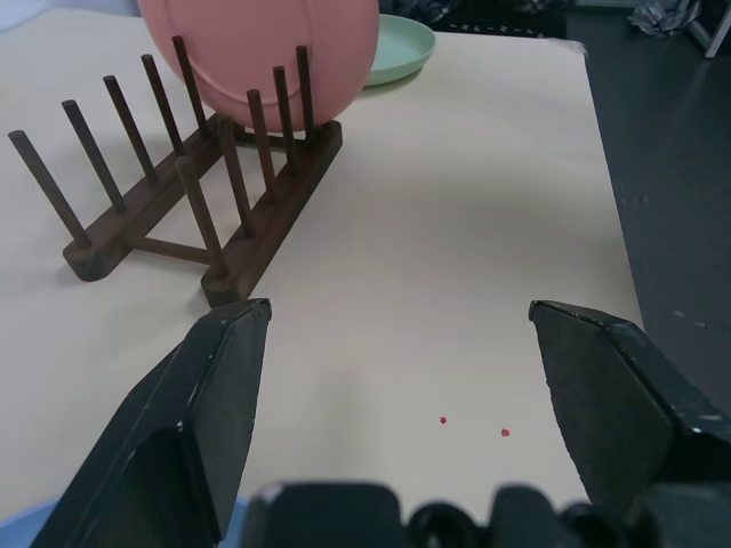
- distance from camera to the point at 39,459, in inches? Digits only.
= 7.7
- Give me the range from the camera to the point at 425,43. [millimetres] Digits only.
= 497
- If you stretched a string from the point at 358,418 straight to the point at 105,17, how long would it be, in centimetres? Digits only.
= 68.5
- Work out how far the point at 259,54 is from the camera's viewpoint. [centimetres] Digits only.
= 30.1
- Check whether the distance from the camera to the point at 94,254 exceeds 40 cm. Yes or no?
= no
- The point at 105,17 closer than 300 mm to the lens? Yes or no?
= no
